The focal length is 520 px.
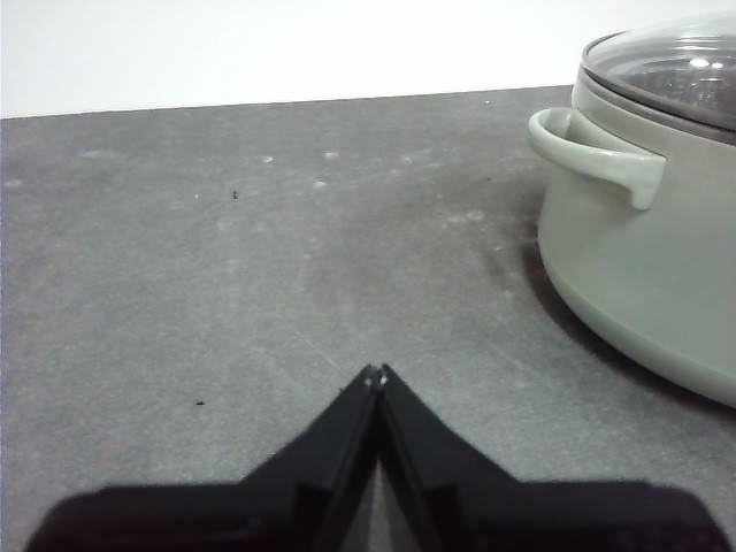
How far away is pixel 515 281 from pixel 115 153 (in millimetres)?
437

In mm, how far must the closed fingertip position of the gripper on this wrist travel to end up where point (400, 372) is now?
154

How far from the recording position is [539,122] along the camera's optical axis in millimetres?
250

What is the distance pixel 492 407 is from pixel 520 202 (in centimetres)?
23.5

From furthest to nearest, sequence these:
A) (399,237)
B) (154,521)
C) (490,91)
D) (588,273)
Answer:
(490,91)
(399,237)
(588,273)
(154,521)

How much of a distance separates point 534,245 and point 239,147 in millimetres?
336

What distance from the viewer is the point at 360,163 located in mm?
523

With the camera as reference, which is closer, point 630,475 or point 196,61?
point 630,475

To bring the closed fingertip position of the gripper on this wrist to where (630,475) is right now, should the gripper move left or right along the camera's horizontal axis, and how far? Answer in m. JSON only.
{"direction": "right", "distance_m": 0.112}

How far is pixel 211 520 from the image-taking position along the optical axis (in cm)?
5.2

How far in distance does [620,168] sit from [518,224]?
200mm

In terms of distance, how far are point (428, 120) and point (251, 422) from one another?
1.538ft

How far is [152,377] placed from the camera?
28.1 centimetres

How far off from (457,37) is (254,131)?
296 mm

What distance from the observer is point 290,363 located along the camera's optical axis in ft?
0.949

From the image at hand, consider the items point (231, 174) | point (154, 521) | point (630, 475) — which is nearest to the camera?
point (154, 521)

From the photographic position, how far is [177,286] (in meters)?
0.350

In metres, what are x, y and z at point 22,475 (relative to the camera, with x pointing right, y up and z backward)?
(-0.159, -0.089, -0.234)

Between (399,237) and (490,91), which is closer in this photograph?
(399,237)

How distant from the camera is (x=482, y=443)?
24.5cm

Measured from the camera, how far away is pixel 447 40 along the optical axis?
686 millimetres

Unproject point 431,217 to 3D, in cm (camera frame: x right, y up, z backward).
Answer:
(4.5, 4.9, -42.9)

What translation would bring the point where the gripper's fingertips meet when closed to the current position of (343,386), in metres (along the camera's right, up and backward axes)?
(-0.018, -0.031, -0.143)

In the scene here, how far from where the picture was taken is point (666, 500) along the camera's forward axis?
2.15 inches

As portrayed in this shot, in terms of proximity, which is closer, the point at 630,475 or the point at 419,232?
the point at 630,475

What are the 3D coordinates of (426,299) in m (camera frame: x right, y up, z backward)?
(0.032, -0.015, -0.337)

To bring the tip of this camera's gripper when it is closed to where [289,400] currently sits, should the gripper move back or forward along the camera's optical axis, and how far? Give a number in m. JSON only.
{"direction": "forward", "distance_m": 0.135}
